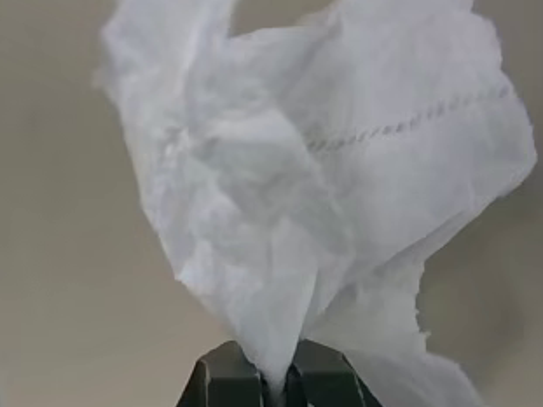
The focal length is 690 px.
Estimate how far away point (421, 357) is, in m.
0.106
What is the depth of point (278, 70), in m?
0.101
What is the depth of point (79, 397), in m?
0.118
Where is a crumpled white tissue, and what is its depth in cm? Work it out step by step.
Pixel: (322, 163)
Endpoints: (172, 267), (531, 135)
Span in pixels = √((531 − 172)² + (267 − 135)²) = 382 px
Real span ≈ 5.8 cm
Distance from the camera = focal length × real span / span in pixels = 690 × 5.8 / 382 = 10.5 cm
